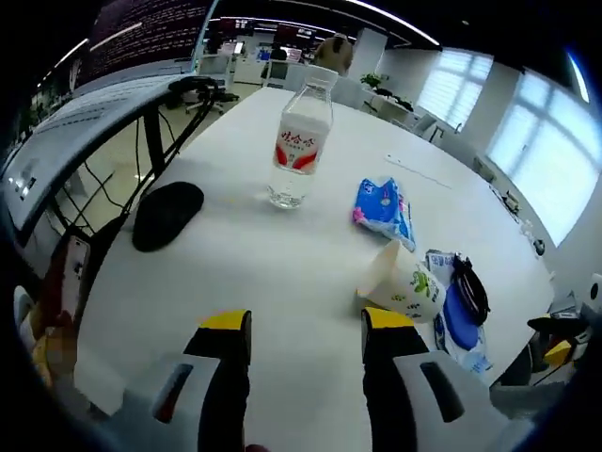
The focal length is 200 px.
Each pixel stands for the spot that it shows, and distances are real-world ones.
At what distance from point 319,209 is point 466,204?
1.835 ft

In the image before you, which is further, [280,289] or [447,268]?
[447,268]

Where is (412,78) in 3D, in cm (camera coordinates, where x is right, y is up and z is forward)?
(248.7, 343.1, 324.8)

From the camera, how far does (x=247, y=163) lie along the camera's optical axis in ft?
1.006

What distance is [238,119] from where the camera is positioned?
43.5 centimetres

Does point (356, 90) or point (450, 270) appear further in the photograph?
point (356, 90)

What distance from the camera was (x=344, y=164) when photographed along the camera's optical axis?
1.282 ft

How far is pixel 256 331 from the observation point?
148 mm

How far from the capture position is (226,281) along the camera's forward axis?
6.73 inches

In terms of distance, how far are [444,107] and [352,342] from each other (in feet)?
13.345

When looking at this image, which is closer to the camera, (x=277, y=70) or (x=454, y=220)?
(x=454, y=220)

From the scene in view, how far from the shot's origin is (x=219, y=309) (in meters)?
0.151

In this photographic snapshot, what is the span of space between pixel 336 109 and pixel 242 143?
59.6 cm

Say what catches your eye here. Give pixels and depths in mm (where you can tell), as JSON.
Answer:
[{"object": "blue tissue pack", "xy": [383, 209], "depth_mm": 300}, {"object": "paper cup", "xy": [404, 282], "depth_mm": 156}, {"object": "monitor", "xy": [85, 113]}, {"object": "white table", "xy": [283, 273], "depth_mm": 194}, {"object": "clear water bottle", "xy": [299, 151]}, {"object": "black mouse", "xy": [167, 213], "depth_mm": 175}]

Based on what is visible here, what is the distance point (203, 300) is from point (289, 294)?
0.081 meters

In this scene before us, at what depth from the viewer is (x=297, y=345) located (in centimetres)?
14.9

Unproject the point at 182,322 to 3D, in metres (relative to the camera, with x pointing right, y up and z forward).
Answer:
(-0.108, -0.085, 0.131)

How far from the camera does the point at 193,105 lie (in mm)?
2254
